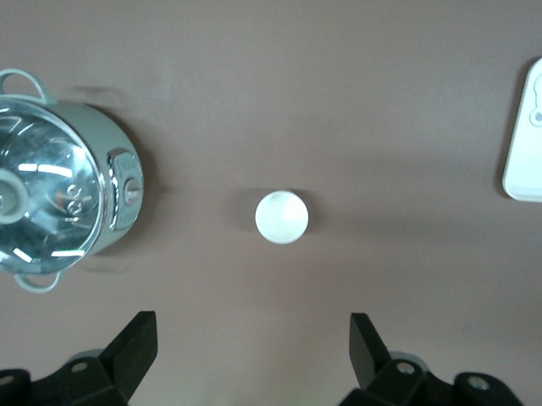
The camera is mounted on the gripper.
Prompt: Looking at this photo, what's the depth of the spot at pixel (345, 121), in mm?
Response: 527 mm

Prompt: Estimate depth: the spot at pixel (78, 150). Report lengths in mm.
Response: 509 mm

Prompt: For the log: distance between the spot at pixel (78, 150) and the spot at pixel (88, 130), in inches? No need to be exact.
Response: 4 in

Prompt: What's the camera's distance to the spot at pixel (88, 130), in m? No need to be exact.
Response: 0.44 m

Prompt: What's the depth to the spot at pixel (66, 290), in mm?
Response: 622 mm

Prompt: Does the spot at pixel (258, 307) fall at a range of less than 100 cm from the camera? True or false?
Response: true

